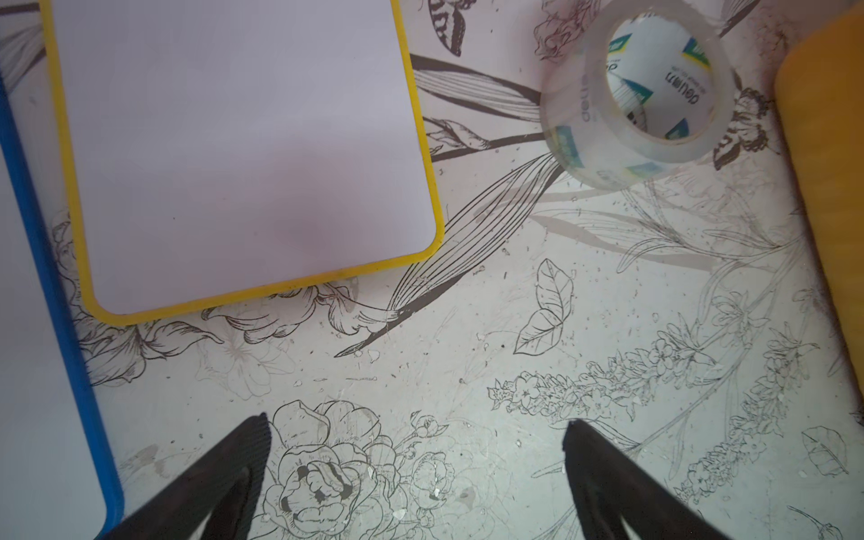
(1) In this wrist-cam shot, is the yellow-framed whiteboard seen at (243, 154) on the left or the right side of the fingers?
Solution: left
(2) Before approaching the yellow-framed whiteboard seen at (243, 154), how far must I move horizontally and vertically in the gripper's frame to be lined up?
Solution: left: 109 mm, up: 59 mm
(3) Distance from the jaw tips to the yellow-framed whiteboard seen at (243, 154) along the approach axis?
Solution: around 137 mm
